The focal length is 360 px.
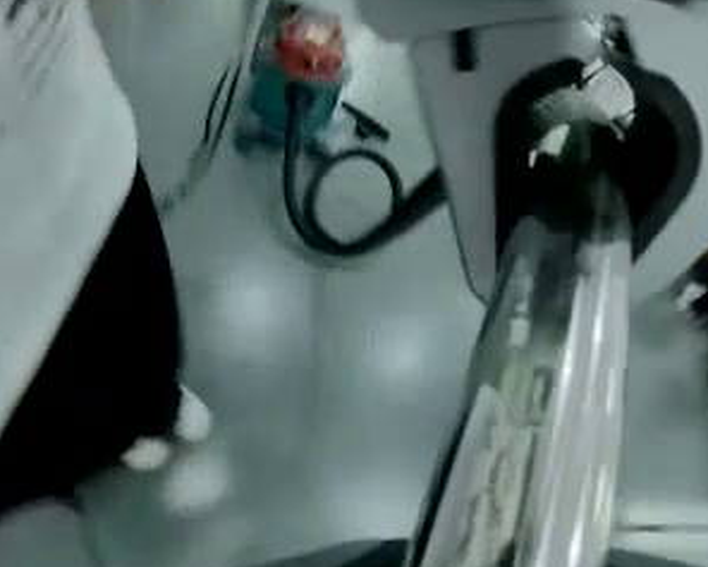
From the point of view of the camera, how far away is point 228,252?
3.948 feet

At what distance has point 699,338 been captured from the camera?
7.448 feet

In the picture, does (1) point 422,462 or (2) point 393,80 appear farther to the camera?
(2) point 393,80

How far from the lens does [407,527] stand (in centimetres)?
93.1

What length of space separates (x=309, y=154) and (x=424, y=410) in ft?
3.44

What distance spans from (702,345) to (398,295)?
309.3 cm

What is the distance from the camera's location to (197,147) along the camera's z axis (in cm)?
133.2

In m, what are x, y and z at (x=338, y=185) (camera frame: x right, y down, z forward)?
(-0.067, -0.378, 1.457)

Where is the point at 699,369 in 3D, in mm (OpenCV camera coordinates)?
(2854, 607, 2069)

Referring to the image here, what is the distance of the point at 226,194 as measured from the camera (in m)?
1.28

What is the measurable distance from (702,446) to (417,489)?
256.6cm

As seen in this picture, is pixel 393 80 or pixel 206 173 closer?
pixel 206 173

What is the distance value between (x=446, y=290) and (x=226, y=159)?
938 millimetres

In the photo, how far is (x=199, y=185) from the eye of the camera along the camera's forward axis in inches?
49.66

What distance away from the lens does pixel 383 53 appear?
82.01 inches

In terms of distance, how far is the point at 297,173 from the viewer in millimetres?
1410

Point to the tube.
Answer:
(527,403)
